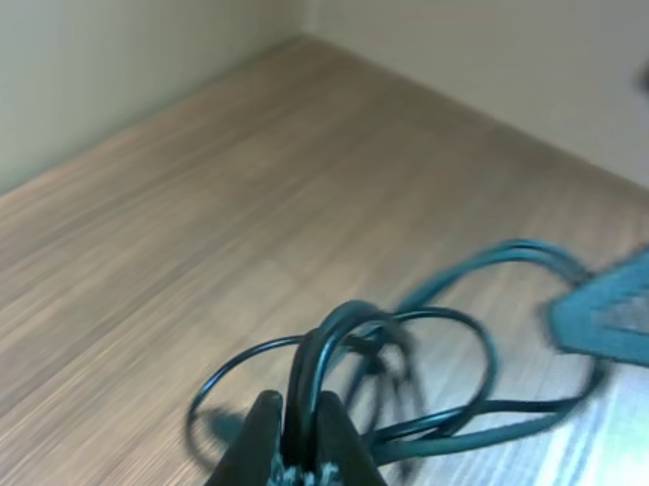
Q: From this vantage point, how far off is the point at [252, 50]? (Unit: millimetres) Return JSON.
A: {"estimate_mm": 828}
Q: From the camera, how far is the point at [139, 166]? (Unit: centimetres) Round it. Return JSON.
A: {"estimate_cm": 61}
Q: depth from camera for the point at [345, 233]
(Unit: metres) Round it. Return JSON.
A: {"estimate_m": 0.59}
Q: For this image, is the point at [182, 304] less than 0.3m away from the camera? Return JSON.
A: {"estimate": false}
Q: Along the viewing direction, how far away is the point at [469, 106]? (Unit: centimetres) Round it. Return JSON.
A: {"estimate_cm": 84}
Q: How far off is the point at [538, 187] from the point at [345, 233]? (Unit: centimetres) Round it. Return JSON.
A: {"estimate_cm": 31}
